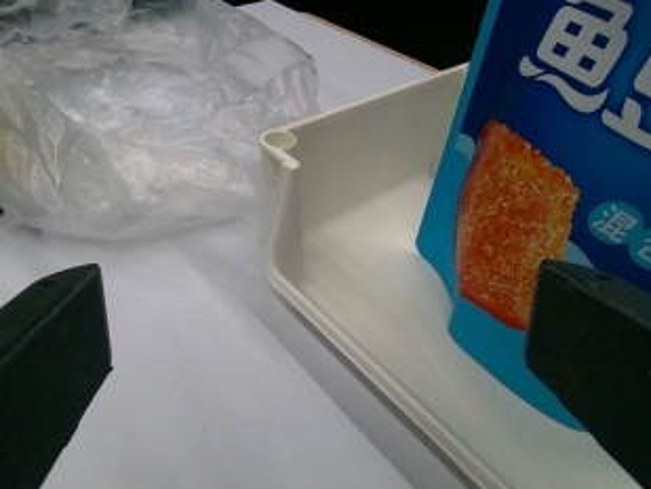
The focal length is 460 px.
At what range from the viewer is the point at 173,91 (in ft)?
1.34

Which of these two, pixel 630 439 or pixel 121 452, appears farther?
pixel 121 452

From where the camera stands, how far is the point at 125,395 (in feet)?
0.68

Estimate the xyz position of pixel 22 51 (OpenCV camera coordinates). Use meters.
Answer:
(-0.263, -0.168, 0.369)

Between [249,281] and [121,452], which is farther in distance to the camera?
[249,281]

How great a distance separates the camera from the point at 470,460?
0.19 meters

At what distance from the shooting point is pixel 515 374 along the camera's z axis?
22.8 centimetres

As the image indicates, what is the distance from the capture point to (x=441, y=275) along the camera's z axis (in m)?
0.29

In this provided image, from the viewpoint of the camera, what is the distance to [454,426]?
0.717ft

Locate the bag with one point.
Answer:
(125,129)

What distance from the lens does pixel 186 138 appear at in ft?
0.88

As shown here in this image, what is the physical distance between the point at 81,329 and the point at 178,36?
1.481 feet

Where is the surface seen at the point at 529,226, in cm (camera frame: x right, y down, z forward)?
(8.4, -0.7, 20.0)

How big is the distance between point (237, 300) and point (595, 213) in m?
0.17

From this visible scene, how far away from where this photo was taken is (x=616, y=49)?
16.4cm

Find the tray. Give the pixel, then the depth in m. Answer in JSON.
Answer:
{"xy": [338, 256], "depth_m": 0.289}

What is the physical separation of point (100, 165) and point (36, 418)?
207 mm

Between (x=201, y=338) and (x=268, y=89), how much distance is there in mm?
171
